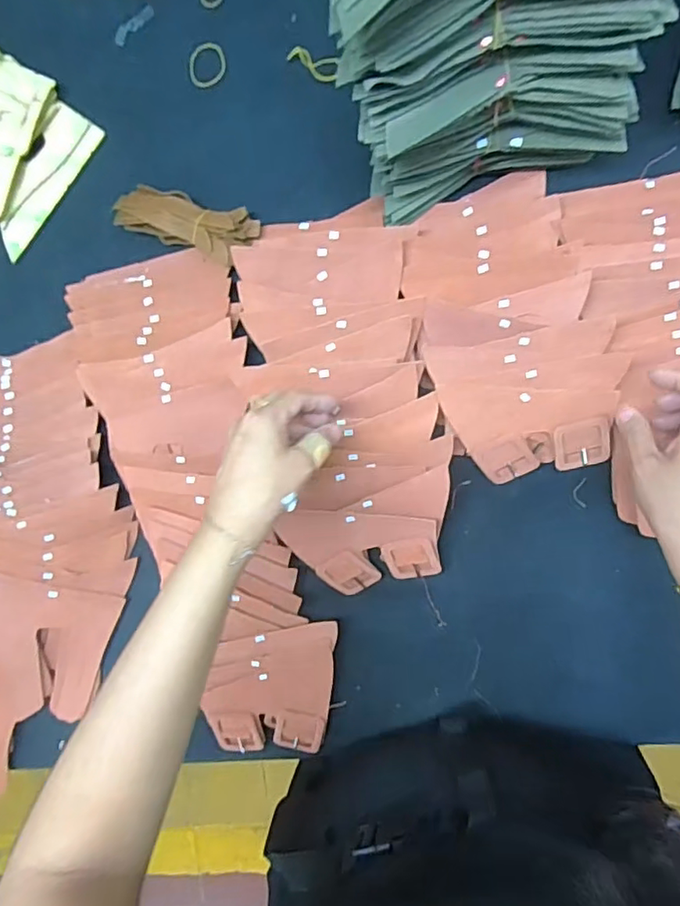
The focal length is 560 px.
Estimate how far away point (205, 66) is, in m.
0.564
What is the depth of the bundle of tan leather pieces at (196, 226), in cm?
55.5
